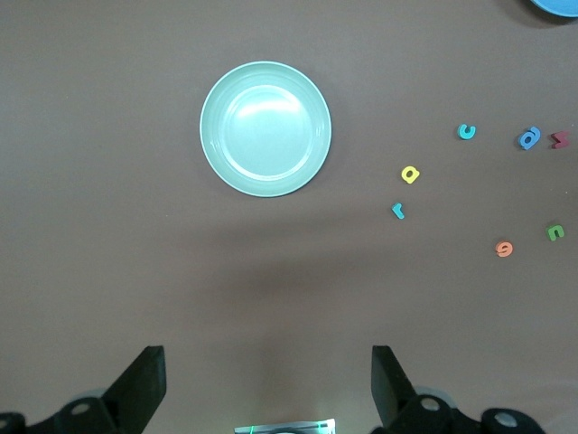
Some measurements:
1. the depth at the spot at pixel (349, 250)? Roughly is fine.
It's roughly 0.59 m from the lens.
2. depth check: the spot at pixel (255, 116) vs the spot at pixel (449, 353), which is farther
The spot at pixel (449, 353), by depth.
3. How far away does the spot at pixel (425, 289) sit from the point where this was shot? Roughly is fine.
Looks like 0.61 m.
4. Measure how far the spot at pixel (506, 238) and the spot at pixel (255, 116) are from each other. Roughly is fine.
Approximately 0.46 m.
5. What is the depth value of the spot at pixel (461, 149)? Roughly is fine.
The depth is 0.56 m.
